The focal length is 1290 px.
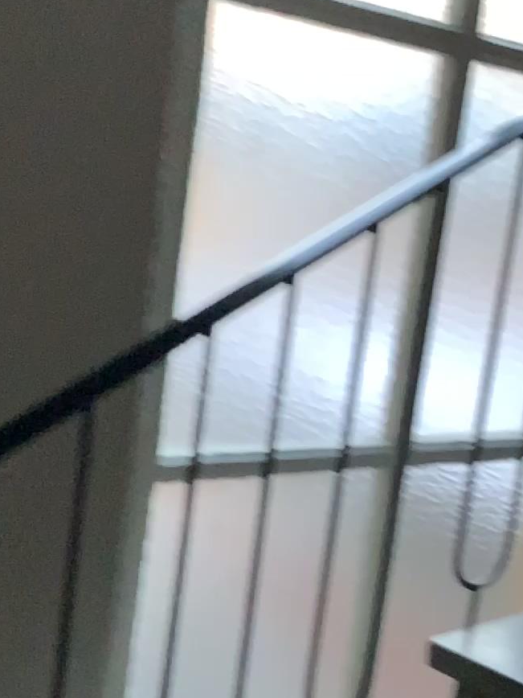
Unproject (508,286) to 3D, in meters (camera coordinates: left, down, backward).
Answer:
(-0.60, -0.15, -3.11)

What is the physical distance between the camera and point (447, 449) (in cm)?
259

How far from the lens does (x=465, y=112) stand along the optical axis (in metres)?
2.61

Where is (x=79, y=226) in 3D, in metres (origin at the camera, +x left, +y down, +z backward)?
(0.25, -0.17, -1.86)

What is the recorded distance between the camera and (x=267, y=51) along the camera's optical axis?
2274 mm

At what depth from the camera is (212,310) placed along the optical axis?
70.0 inches

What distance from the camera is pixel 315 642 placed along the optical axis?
107 inches

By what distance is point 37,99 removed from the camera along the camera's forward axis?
1783mm

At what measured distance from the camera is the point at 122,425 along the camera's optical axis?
187 cm

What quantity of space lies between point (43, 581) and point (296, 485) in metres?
0.77

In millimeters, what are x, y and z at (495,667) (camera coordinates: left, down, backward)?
(-378, 515, -2053)

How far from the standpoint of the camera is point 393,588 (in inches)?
110

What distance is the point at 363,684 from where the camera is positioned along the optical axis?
2790mm
